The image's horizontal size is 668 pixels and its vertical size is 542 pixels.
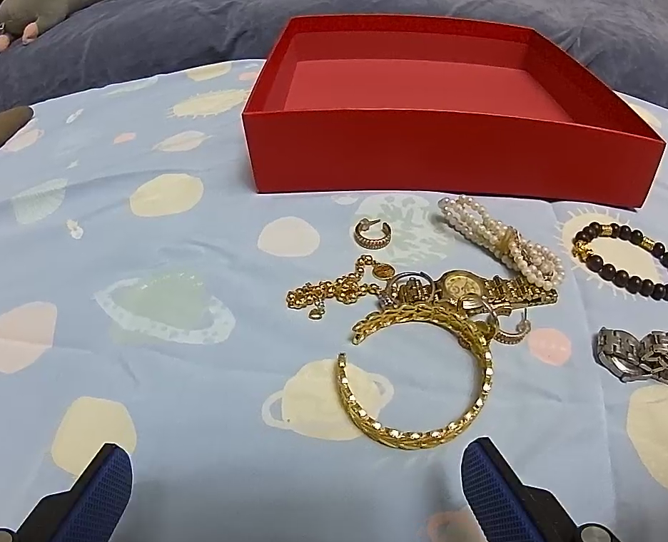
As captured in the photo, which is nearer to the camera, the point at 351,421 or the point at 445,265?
the point at 351,421

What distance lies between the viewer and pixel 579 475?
12.6 centimetres

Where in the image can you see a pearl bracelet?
(501,242)

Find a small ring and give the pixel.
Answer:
[372,233]

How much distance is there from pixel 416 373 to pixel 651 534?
4.42 inches

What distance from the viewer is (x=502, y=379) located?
0.511ft

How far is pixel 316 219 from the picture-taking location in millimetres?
224

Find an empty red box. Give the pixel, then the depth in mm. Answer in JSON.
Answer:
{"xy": [447, 142], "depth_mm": 216}

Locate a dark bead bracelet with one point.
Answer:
[629,260]

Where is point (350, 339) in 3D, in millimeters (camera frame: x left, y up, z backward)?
(-6, -27, -171)

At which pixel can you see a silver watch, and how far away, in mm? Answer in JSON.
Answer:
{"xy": [654, 360], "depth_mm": 146}

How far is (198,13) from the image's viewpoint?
0.76 meters

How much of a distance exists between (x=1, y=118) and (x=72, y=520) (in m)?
0.50

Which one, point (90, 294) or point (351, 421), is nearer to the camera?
point (351, 421)

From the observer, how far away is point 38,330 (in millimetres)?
177

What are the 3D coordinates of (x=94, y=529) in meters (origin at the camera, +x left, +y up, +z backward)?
(0.055, -0.059, -0.078)

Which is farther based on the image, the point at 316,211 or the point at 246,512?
the point at 316,211

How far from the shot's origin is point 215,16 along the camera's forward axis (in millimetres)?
759

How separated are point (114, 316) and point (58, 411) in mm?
51

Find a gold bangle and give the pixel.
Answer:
(415, 381)

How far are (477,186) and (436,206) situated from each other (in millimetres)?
29

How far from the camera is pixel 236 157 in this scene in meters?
0.27

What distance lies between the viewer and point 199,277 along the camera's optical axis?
0.647 feet
